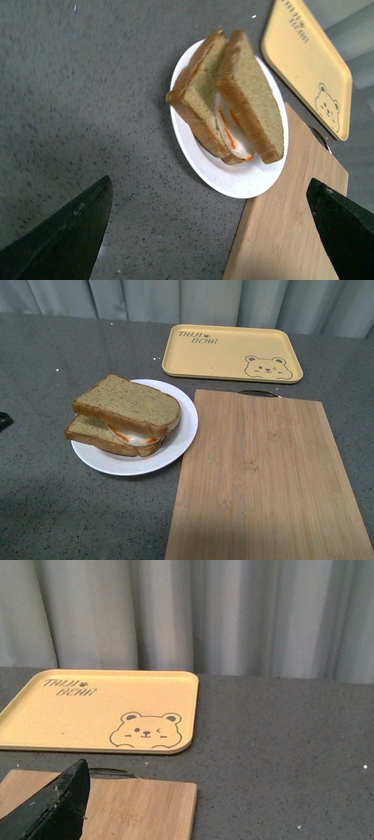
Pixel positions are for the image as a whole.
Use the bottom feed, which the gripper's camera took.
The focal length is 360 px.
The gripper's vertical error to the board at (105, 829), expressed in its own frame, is 24.9 cm down.
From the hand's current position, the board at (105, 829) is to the left.
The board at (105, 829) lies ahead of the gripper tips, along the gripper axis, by 17.8 cm.
